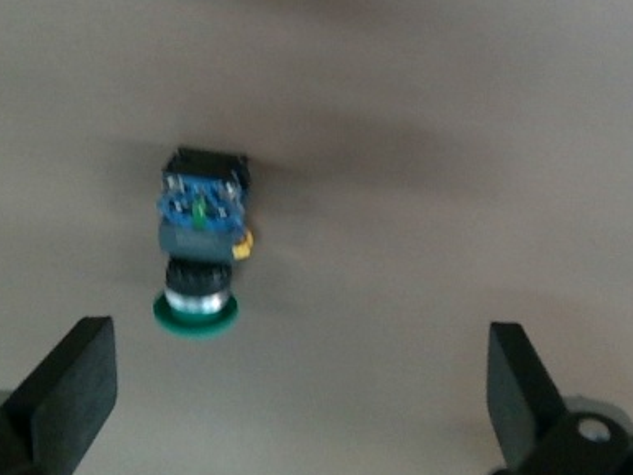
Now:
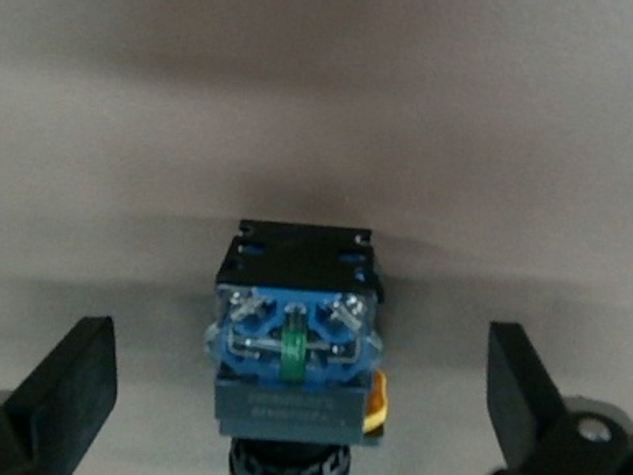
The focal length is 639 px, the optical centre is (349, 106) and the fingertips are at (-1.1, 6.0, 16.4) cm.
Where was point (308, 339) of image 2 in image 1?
[207, 206]
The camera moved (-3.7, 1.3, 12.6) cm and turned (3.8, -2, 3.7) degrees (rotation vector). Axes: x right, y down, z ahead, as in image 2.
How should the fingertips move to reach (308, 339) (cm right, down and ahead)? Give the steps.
Match in image 1: (207, 206)
Lens distortion: small
Without the rotation = (207, 206) rotated by (-3.8, 2, -3.7) degrees = (237, 257)
Parallax in y = 257 - 339 = -82 px
Pixels from centre = 257 - 106 = 151 px
Depth = (focal length · move down - pixels from centre · move ahead) / parallax = (639 · 1.3 - 151 · 12.6) / (-82) = (830.7 - 1902.6) / (-82) = -1071.9 / (-82) = 13.1 cm
Right of the camera = (x - centre x) · depth / focal length = (308 - 349) · 13.1 / 639 = -0.8 cm
Down from the camera = (y - centre y) · depth / focal length = (339 - 106) · 13.1 / 639 = 4.8 cm
Offset = (right, down, depth) - fingertips = (-0.8, 4.8, 13.1) - (-1.1, 6.0, 16.4) = (0.3, -1.2, -3.3) cm
Between the fingers? maybe
